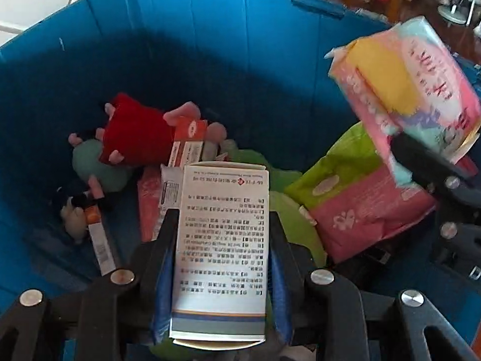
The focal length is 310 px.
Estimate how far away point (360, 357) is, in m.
0.048
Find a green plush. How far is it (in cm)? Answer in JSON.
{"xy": [114, 178], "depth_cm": 46.3}
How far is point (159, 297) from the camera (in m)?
0.077
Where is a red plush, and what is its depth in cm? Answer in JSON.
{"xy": [138, 131], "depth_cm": 41.4}
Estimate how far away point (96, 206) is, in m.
0.444
